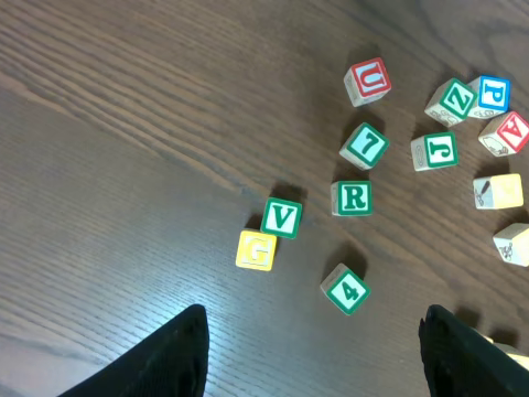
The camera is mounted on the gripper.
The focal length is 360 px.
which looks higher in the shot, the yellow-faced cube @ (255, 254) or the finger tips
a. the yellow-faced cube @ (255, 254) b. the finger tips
a. the yellow-faced cube @ (255, 254)
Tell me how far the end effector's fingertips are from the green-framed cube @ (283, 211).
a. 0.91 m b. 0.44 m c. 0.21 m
c. 0.21 m
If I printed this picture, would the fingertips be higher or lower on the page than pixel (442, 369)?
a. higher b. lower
a. higher
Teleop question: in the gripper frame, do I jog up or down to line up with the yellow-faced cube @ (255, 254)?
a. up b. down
b. down
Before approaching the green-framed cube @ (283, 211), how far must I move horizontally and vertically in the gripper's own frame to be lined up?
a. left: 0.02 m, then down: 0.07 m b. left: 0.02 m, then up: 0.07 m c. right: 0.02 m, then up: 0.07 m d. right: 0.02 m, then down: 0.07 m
a. left: 0.02 m, then down: 0.07 m
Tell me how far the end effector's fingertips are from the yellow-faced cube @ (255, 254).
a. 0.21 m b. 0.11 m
a. 0.21 m
